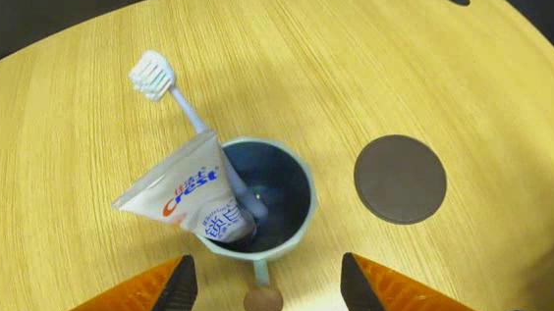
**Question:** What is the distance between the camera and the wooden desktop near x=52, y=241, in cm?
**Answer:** Maybe 26 cm.

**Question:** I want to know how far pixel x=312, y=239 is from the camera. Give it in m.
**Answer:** Depth: 0.27 m.

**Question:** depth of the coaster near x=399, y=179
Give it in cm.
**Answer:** Close to 29 cm.

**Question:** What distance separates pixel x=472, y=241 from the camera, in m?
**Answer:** 0.26 m, roughly.

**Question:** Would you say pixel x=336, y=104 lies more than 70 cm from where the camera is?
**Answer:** no

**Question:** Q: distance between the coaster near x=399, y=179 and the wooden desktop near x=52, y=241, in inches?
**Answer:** 14 in

